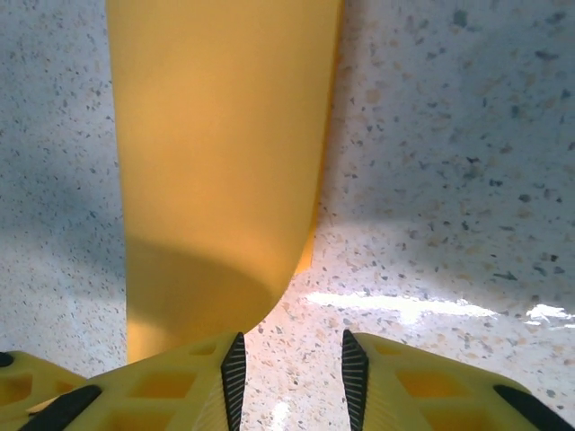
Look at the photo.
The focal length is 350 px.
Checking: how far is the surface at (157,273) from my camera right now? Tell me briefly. The surface at (157,273) sits about 168mm away.
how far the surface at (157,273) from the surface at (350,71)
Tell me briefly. They're about 125mm apart.
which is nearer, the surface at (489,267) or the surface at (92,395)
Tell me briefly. the surface at (92,395)
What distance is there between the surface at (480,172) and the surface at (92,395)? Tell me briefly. Roughly 100mm in a straight line.
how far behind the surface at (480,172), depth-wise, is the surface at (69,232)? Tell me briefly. 118mm, approximately.
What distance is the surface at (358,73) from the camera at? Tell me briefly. Around 101mm.
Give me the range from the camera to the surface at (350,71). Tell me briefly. Looks like 102mm.
